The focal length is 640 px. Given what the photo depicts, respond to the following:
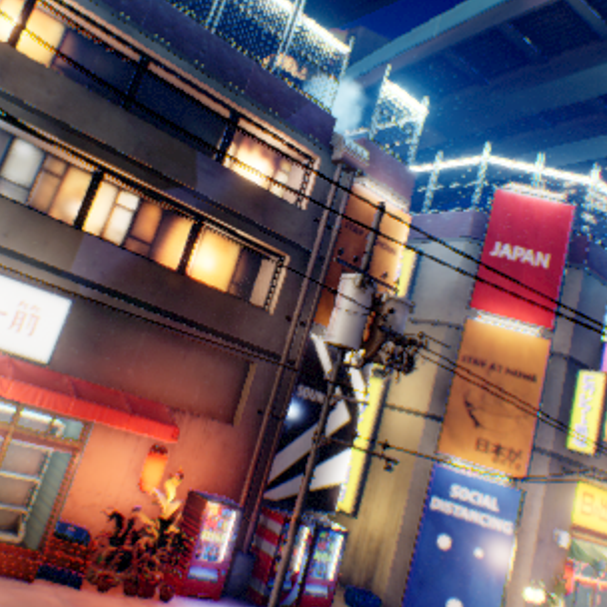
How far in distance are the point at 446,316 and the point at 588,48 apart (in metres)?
16.9

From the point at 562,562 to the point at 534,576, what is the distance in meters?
1.50

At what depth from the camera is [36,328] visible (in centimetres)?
1340

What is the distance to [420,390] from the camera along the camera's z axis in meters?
21.5

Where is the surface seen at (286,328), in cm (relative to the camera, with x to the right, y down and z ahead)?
(-52, 58, 1740)

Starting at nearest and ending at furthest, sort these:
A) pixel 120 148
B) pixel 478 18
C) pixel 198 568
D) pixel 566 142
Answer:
pixel 120 148 < pixel 198 568 < pixel 478 18 < pixel 566 142

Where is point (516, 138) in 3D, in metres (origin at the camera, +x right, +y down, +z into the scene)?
(12.89, -10.29, 39.32)

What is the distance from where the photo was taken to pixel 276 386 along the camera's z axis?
16.9 meters

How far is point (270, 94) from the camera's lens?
16.7 metres

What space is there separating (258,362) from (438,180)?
3221cm

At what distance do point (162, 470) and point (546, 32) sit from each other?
26922 millimetres

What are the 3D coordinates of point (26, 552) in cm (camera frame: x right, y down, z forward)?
(-556, 487, 1301)

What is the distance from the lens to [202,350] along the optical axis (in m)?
16.1

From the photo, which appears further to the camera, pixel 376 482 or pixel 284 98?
pixel 376 482

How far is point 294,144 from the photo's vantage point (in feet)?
57.2

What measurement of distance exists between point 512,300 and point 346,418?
7.02 metres

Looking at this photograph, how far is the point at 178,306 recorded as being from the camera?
15285mm

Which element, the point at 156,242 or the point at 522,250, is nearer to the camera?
the point at 156,242

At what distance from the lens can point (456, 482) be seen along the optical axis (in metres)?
20.5

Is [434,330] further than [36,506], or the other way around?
[434,330]

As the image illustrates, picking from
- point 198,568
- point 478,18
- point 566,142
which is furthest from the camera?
point 566,142

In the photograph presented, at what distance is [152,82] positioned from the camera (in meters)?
15.6

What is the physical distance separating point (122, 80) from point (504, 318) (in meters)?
14.0
